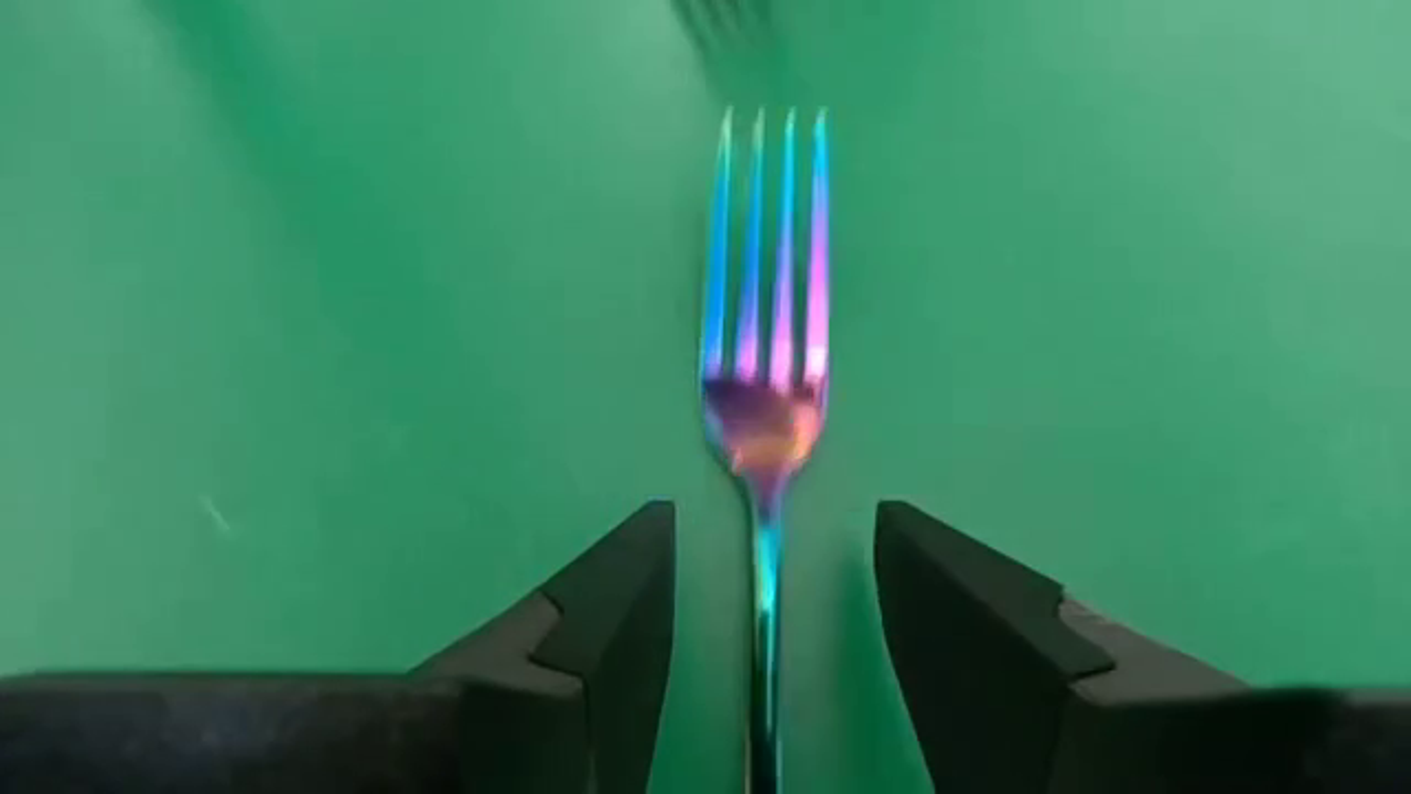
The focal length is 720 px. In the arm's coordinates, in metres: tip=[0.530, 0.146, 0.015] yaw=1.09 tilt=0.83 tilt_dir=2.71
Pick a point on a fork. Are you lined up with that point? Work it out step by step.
Fork: pixel (763, 378)
Spot straight below the gripper: (779, 531)
Gap right in the picture ≈ -0.001 m
Gap up in the picture ≈ 0.026 m
Picture right, in the arm's axes = (cos(yaw), sin(yaw)) = (cos(1.09), sin(1.09)) = (0.462, 0.887)
Picture up, in the arm's axes = (-sin(yaw), cos(yaw)) = (-0.887, 0.462)
Move = gap right × picture right + gap up × picture up = -0.001 × (0.462, 0.887) + 0.026 × (-0.887, 0.462) = (-0.024, 0.011) m
Target = tip + move = (0.530, 0.146) + (-0.024, 0.011) = (0.506, 0.157) m
Length of the move = √((-0.024)² + 0.011²) = 0.026 m
Lined up (within 0.02 m)? 0.026 ≥ 0.02, so no
